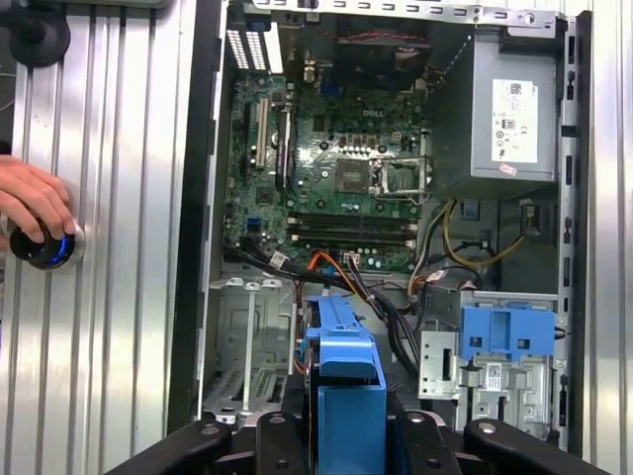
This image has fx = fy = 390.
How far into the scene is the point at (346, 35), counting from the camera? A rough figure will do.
about 0.37 m
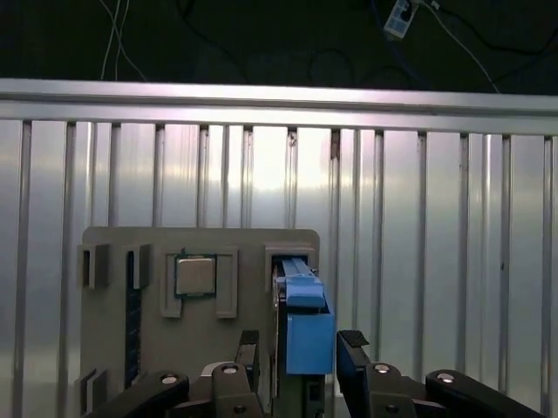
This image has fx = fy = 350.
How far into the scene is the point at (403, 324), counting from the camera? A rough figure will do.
about 0.32 m
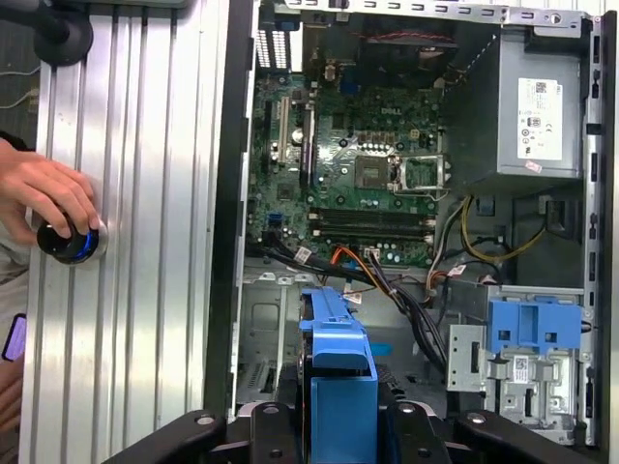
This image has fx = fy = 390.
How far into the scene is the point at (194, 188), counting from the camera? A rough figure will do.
about 0.51 m
